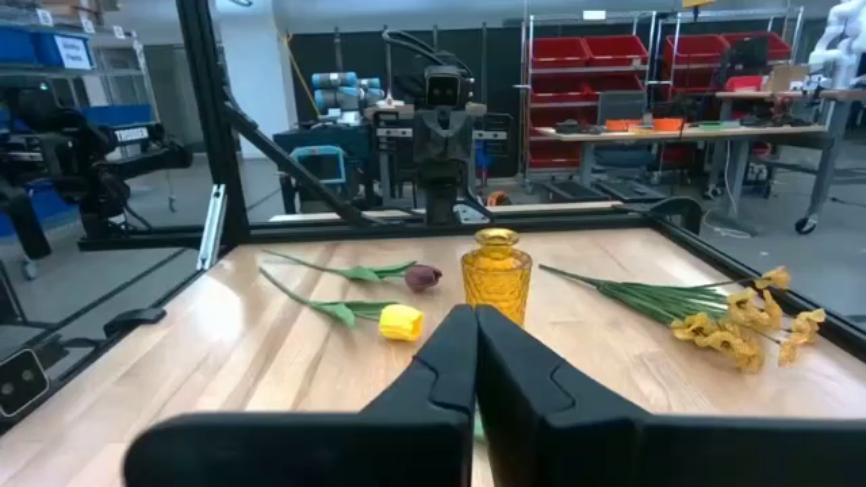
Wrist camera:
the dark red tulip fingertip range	17in
